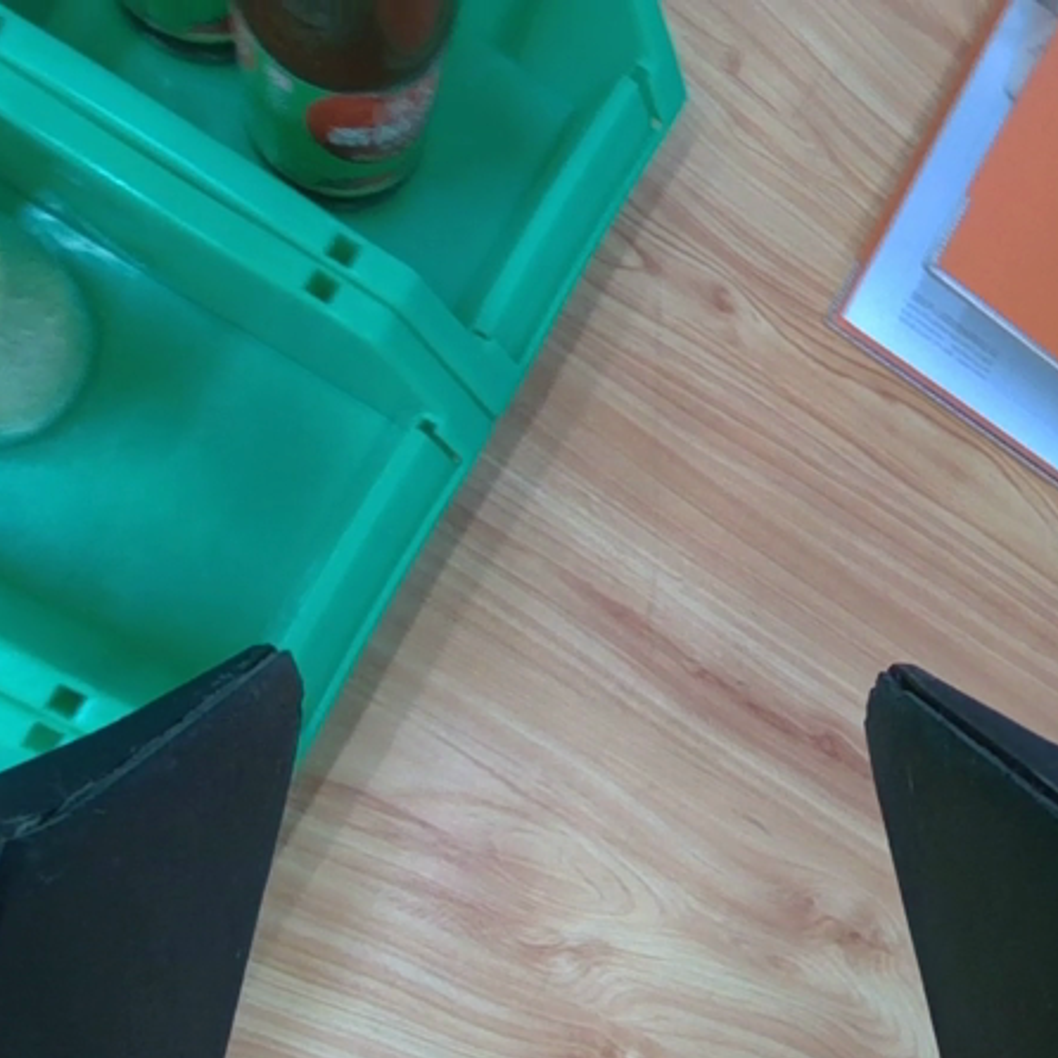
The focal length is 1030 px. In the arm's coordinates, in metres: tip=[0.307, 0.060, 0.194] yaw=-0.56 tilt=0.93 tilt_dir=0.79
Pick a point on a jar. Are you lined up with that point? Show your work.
Jar: at (338, 58)
Going straight down, the gripper lands at: (424, 626)
Offset right in the picture ~ -0.031 m
Offset up in the picture ~ 0.133 m
Picture right, in the arm's axes = (cos(yaw), sin(yaw)) = (cos(-0.56), sin(-0.56)) = (0.847, -0.531)
Picture up, in the arm's axes = (-sin(yaw), cos(yaw)) = (0.531, 0.847)
Move = offset right * picture right + offset up * picture up = -0.031 * (0.847, -0.531) + 0.133 * (0.531, 0.847) = (0.044, 0.129) m
Target = tip + move = (0.307, 0.060) + (0.044, 0.129) = (0.351, 0.189) m
Distance to move = sqrt(0.044**2 + 0.129**2) = 0.136 m
Lined up (within 0.02 m)? 0.136 >= 0.02, so no
